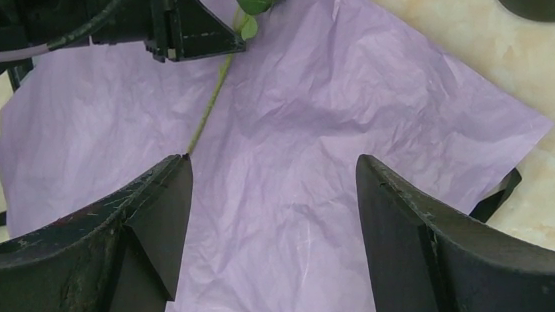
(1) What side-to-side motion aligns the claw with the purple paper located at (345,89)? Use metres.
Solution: right 0.062 metres
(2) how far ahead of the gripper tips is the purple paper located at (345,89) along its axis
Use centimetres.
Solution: ~18.2 centimetres
